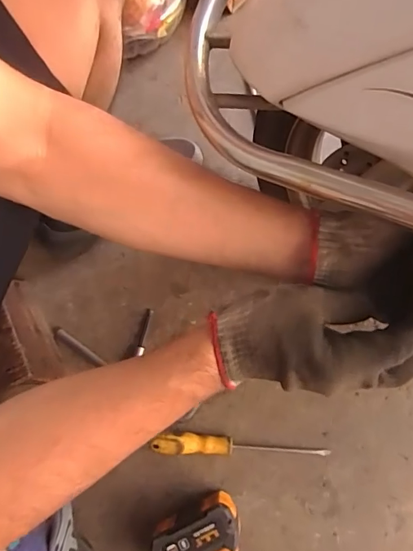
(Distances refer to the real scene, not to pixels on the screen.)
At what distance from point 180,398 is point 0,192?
208mm

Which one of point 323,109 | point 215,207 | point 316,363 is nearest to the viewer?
point 323,109

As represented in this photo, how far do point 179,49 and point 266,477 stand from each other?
2.452 feet

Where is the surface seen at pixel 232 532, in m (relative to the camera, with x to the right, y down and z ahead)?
(0.032, 0.313, 0.525)

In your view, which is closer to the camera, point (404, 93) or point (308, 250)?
point (404, 93)

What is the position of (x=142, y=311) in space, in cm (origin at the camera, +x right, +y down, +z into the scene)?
(-10.0, 5.6, 67.3)

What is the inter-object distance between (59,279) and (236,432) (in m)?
0.361

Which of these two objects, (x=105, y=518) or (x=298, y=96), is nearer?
(x=298, y=96)

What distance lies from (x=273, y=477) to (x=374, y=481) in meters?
0.140

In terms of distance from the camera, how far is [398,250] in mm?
322

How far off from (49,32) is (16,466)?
0.946 ft

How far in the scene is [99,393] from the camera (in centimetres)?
30.1

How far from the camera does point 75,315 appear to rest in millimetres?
673

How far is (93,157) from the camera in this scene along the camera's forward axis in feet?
1.016

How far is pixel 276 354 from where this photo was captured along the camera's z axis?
291mm

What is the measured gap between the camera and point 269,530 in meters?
0.592

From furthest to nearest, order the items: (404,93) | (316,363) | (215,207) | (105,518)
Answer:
(105,518) → (215,207) → (316,363) → (404,93)

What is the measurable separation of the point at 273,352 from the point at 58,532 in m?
0.392

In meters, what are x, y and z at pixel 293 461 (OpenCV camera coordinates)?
(0.122, 0.261, 0.606)

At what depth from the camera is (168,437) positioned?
0.594m

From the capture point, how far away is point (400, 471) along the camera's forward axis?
0.602 m

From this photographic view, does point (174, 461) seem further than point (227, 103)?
Yes

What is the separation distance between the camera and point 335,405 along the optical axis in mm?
623
